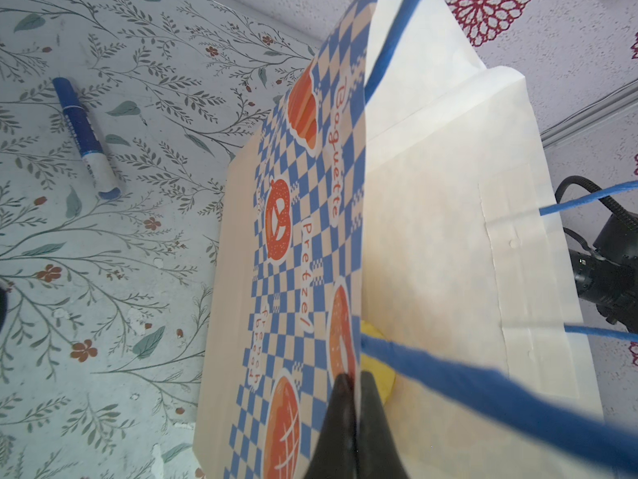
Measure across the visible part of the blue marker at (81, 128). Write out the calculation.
Actual span ≈ 13.7 cm
Endpoints: (58, 77), (113, 199)
Apparent span = √((113 - 58)² + (199 - 77)²) = 134 px
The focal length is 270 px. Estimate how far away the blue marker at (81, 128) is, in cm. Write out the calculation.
Distance from the camera = focal length · actual span / apparent span = 270 · 13.7 / 134 = 27.6 cm
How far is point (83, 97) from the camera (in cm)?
30.5
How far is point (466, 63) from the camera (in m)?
0.198
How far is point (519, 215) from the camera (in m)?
0.223
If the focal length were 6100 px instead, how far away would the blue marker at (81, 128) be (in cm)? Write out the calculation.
Distance from the camera = focal length · actual span / apparent span = 6100 · 13.7 / 134 = 623.7 cm
